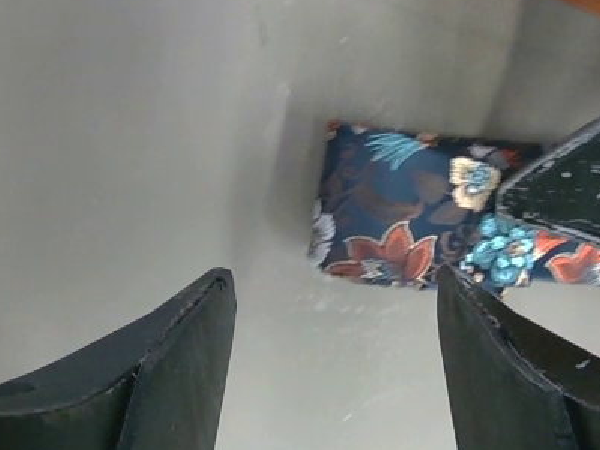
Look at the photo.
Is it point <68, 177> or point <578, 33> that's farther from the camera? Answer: point <578, 33>
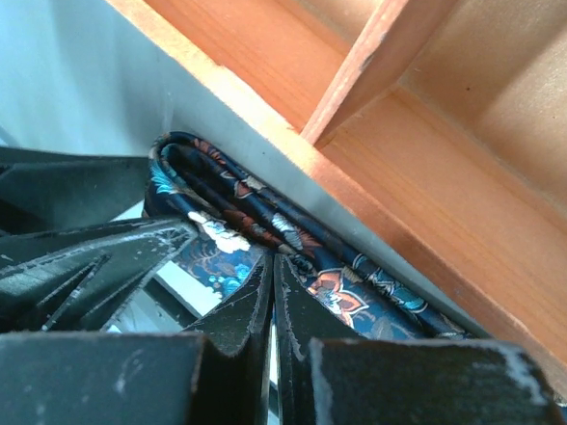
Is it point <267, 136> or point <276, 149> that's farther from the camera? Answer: point <276, 149>
